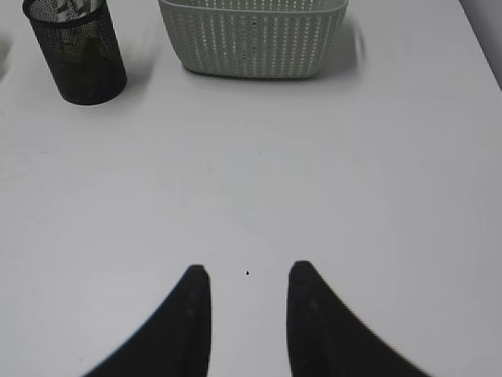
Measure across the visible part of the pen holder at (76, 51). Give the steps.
Physical size ≈ 7.2 cm
Edge pixels: (45, 56), (115, 37)
Apparent size = sqrt((115 - 45)^2 + (56 - 37)^2) = 73 px
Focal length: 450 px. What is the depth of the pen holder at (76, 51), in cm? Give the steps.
Depth = focal length * physical size / apparent size = 450 * 7.2 / 73 = 44.4 cm
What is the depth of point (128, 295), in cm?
35.8
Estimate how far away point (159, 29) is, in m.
0.579
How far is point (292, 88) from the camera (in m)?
0.512
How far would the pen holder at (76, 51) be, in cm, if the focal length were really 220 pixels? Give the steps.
Depth = focal length * physical size / apparent size = 220 * 7.2 / 73 = 21.7 cm
